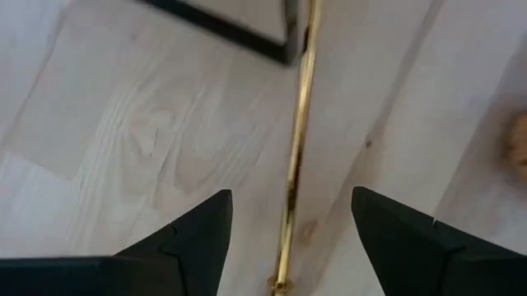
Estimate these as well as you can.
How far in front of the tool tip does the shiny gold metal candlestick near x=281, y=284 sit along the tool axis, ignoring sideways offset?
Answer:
1.1 cm
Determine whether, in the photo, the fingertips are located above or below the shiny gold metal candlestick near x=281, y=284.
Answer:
above
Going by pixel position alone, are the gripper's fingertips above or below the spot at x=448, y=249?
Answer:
above
